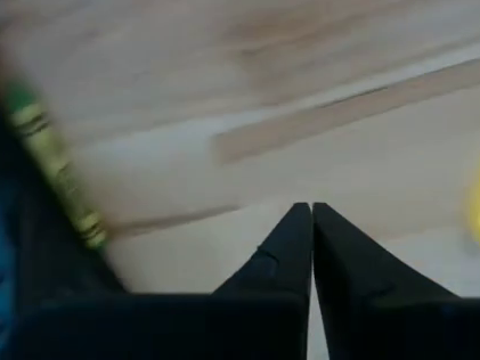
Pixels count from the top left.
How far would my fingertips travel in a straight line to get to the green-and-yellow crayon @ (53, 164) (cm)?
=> 13.3
